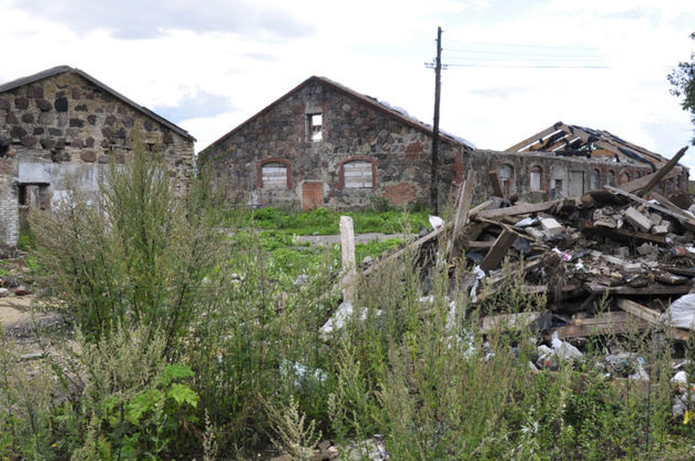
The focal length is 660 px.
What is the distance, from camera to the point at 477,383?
10.2 ft

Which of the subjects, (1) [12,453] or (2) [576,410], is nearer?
(1) [12,453]

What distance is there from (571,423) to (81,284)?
3328 mm

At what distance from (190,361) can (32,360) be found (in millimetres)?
2881

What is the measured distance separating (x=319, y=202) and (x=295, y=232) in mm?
6339

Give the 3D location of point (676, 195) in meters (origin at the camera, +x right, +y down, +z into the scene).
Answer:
(4.55, -0.48, 8.99)

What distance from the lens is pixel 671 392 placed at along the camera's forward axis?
423 centimetres

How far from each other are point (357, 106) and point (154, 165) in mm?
19615

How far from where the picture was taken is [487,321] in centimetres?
601

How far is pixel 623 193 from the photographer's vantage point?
8307 mm

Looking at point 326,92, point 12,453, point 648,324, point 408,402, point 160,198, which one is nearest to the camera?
point 408,402

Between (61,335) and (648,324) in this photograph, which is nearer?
(61,335)

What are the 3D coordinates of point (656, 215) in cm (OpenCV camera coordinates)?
(379, -18, 797)

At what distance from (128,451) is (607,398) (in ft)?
9.78

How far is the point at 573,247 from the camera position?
758 centimetres

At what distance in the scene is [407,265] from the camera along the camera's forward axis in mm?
4467

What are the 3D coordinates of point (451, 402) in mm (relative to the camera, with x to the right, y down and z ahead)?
(438, 722, 2749)

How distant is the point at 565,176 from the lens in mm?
27565

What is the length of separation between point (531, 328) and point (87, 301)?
3.86 m

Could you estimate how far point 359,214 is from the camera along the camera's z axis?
22513mm

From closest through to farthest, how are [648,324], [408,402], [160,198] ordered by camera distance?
[408,402] → [160,198] → [648,324]

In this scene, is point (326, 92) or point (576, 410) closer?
point (576, 410)

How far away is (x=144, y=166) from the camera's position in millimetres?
4343
